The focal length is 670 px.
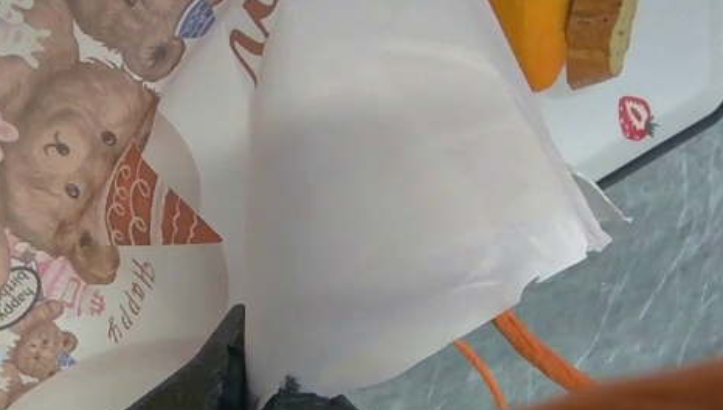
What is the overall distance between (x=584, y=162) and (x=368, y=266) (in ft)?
1.291

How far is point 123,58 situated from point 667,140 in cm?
41.8

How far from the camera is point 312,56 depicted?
0.141 metres

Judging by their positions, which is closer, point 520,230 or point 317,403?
point 317,403

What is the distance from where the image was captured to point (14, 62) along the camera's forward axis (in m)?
0.239

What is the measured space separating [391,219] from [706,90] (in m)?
0.489

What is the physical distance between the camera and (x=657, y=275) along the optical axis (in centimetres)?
57.7

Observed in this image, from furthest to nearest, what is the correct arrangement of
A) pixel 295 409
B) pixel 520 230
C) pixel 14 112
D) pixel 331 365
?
pixel 14 112 > pixel 520 230 > pixel 331 365 > pixel 295 409

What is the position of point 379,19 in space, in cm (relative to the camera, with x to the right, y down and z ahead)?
(0.3, -4.0, 14.8)

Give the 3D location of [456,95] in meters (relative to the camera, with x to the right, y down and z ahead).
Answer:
(0.020, -0.024, 0.149)

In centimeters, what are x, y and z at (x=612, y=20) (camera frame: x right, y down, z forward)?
(13.3, -9.8, 37.8)

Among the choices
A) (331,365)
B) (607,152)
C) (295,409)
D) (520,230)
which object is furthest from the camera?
(607,152)

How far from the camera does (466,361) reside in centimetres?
48.2

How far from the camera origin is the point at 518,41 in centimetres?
37.8

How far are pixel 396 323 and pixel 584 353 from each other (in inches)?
18.17

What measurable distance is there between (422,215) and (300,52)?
0.042 m

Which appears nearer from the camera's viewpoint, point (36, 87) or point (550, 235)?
point (550, 235)

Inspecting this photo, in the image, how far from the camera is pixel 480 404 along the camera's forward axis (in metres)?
0.499

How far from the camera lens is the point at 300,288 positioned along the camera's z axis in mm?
127

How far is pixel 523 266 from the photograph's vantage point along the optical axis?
14.4cm

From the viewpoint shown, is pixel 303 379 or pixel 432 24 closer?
pixel 303 379

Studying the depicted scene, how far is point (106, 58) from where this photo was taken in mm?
249
